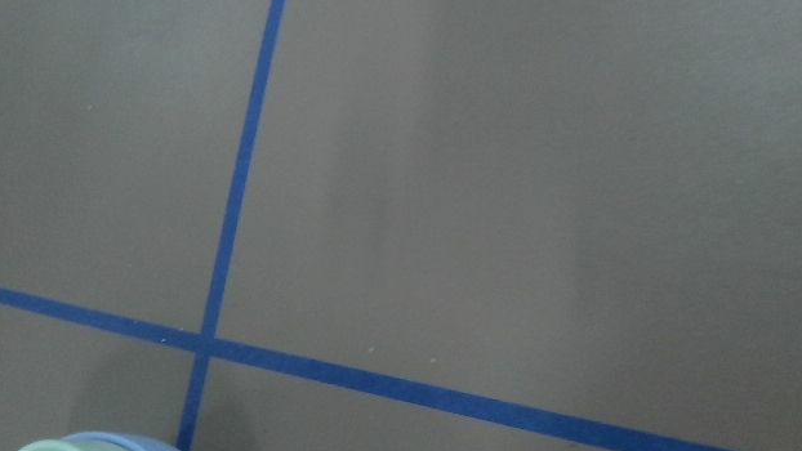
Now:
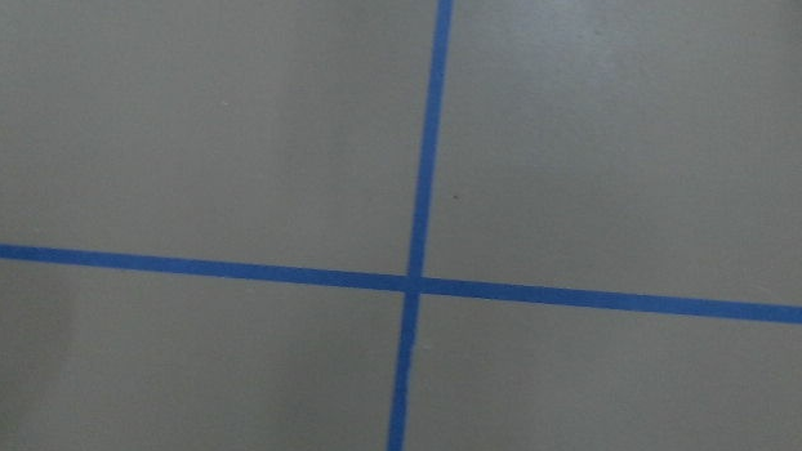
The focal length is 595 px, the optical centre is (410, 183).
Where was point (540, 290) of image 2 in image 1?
out of view
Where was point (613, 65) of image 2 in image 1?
out of view
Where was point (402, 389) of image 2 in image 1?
out of view
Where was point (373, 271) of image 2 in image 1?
out of view
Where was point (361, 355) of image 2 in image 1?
out of view
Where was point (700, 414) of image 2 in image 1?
out of view
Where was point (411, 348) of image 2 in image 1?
out of view
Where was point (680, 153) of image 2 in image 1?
out of view
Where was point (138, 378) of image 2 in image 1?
out of view
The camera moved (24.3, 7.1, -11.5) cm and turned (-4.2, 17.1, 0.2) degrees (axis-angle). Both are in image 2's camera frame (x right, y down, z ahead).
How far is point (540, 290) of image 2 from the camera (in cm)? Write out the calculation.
Same point in image 1: out of view, so can't triangulate
Depth ~ 36.3 cm
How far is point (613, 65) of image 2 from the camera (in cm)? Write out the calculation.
Same point in image 1: out of view, so can't triangulate
Depth ~ 38.5 cm
